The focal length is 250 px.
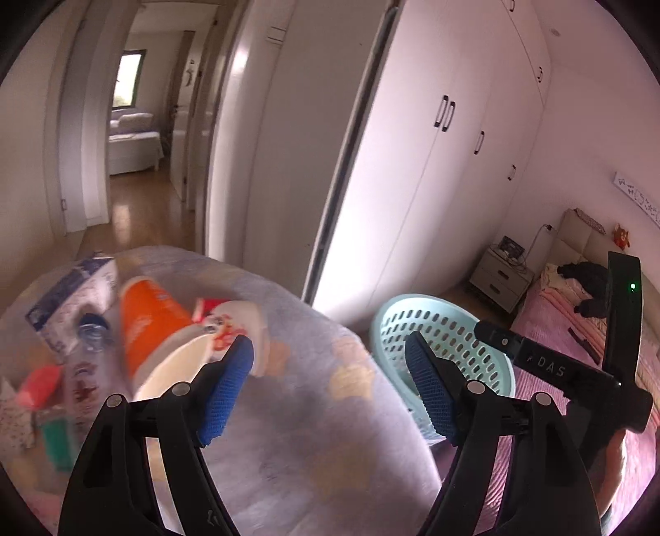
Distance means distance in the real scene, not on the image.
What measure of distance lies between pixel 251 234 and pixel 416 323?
88.3 centimetres

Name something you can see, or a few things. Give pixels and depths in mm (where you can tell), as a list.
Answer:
- clear plastic bottle [89, 358]
- pale lavender patterned cloth [314, 411]
- orange paper cup [152, 330]: 168 mm

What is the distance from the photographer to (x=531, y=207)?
1765 mm

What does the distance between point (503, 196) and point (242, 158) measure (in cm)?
189.0

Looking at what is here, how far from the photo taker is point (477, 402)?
0.202 feet

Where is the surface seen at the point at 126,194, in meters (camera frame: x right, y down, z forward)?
(-2.356, -0.892, 2.100)

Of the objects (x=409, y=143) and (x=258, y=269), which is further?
(x=258, y=269)

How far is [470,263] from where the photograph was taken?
1.940 metres

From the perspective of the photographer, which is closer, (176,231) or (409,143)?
(409,143)

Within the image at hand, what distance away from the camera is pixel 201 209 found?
1.061 metres

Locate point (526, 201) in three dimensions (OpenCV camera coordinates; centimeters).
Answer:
(181.6, -65.9, 178.3)

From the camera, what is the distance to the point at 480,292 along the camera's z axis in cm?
202.5

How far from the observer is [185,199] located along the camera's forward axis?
2.144 m

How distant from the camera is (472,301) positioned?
6.444ft

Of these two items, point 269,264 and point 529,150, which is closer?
point 269,264

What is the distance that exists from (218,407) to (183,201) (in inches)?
106.95

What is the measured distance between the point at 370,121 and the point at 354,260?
1.541 ft

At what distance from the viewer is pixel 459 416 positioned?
62 millimetres
